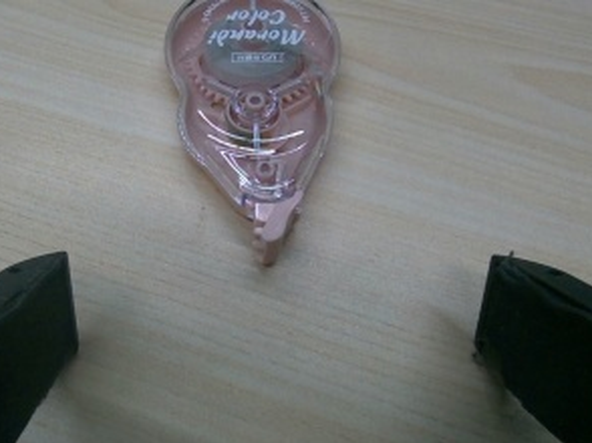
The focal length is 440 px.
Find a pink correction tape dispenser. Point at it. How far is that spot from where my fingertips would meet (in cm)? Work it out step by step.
Where the fingertips would meet: at (271, 266), depth ≈ 11.2 cm
Pink correction tape dispenser: at (250, 49), depth ≈ 12.4 cm
Ahead = object depth - fingertip depth = 12.4 - 11.2 = 1.2 cm
Right of the fingertips ≈ -0.5 cm
Down from the fingertips ≈ -6.1 cm
Distance = sqrt(ahead^2 + right^2 + down^2) = sqrt(1.2^2 + (-0.5)^2 + (-6.1)^2) = 6.2 cm
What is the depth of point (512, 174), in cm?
12.3
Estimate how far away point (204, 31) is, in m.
0.129
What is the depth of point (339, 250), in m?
0.111
